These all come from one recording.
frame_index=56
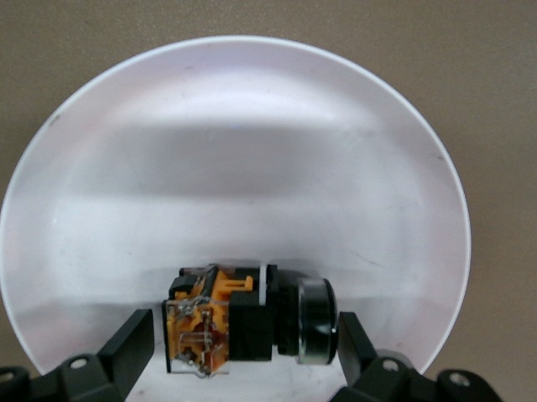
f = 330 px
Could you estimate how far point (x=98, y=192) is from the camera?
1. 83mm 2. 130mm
2.
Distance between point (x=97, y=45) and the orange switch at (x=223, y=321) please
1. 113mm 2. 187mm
1.
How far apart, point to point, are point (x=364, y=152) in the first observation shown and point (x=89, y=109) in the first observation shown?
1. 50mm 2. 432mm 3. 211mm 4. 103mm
4.
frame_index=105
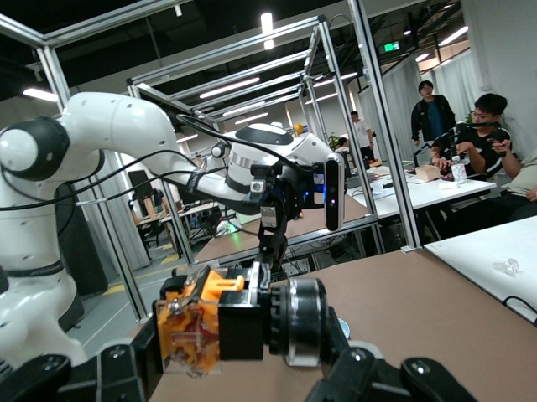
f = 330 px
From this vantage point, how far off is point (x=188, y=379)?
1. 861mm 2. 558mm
1.
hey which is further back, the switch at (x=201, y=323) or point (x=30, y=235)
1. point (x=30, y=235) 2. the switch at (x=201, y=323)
1.
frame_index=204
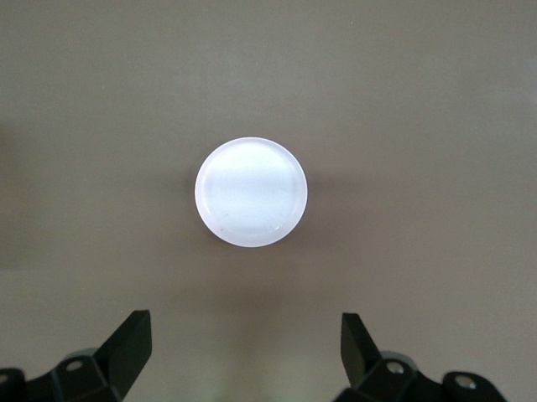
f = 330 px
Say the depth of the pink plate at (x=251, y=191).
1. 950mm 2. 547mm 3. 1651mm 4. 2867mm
2.
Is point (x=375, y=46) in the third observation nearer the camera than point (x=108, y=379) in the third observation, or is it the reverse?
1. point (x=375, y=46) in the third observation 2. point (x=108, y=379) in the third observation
2.
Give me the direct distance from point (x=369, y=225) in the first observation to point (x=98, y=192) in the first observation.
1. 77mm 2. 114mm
2.
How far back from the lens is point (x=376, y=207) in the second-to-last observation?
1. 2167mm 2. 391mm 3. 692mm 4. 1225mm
1.
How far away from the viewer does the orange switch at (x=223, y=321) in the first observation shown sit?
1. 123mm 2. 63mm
1.
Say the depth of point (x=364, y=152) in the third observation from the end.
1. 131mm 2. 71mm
1.
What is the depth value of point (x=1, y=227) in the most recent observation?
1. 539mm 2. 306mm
1.
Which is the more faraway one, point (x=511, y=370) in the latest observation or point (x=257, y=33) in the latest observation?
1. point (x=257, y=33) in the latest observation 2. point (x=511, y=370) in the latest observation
2.
